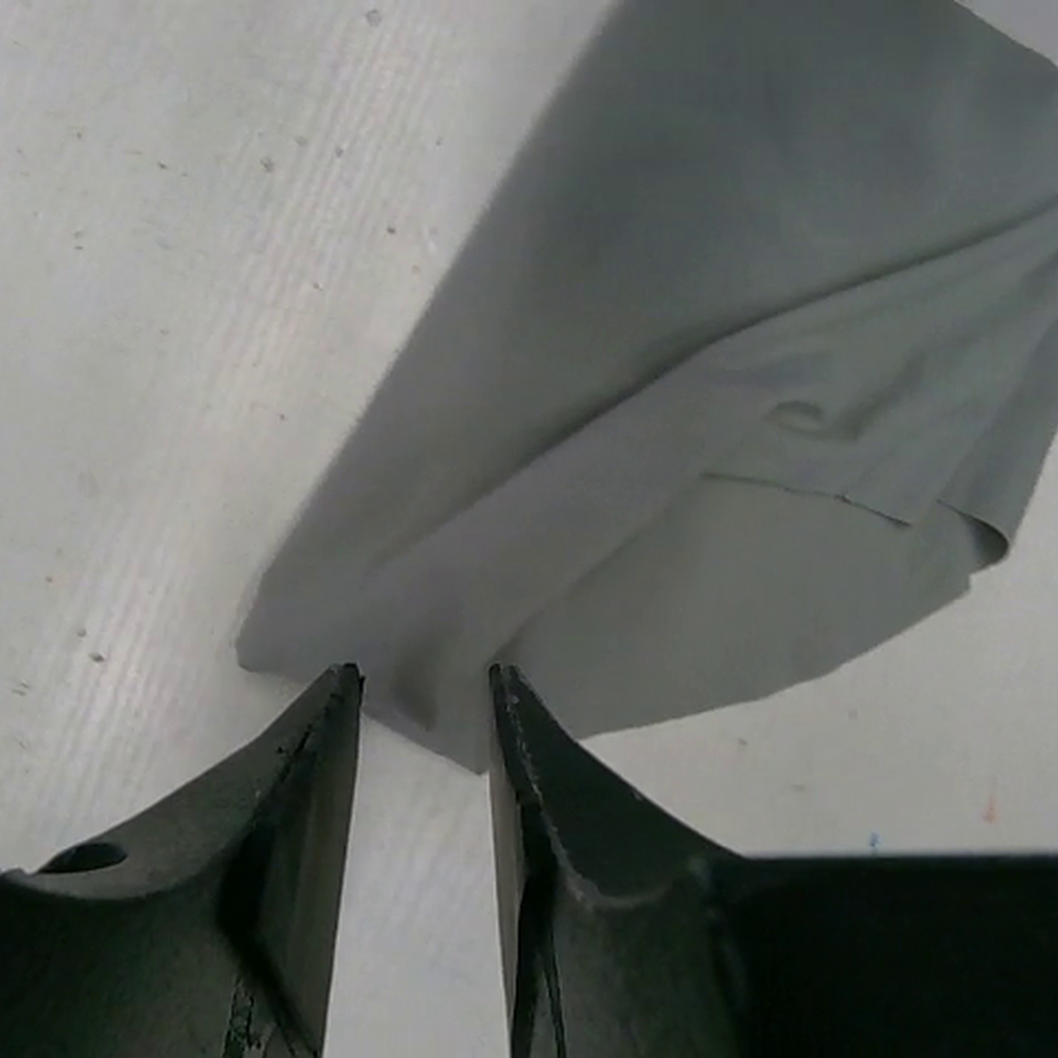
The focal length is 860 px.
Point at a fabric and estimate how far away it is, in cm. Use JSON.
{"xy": [717, 408], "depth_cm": 21.3}
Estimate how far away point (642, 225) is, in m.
0.206
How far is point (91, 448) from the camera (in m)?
0.191
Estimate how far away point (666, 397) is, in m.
0.210
